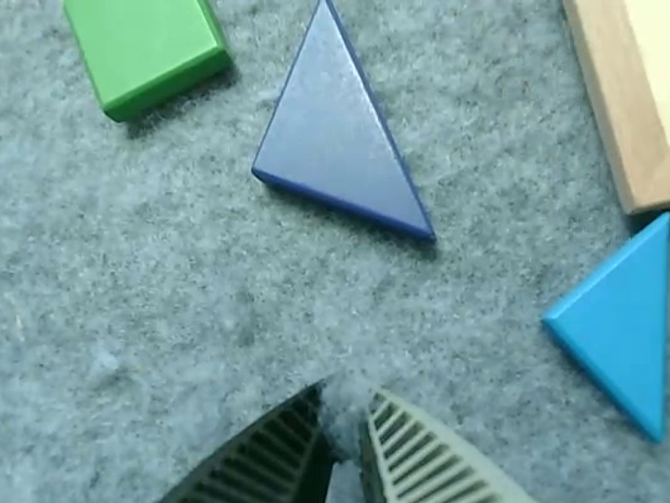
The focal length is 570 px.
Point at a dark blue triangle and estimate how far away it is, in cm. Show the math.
Pixel: (336, 140)
Edges: (255, 174), (382, 118)
Span in pixels = sqrt((382 - 255)^2 + (174 - 118)^2) = 139 px
Actual span ≈ 3.2 cm
Distance = focal length * actual span / span in pixels = 570 * 3.2 / 139 = 13.1 cm
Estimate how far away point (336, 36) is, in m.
0.13
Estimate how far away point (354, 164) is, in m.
0.13
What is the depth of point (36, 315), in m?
0.15
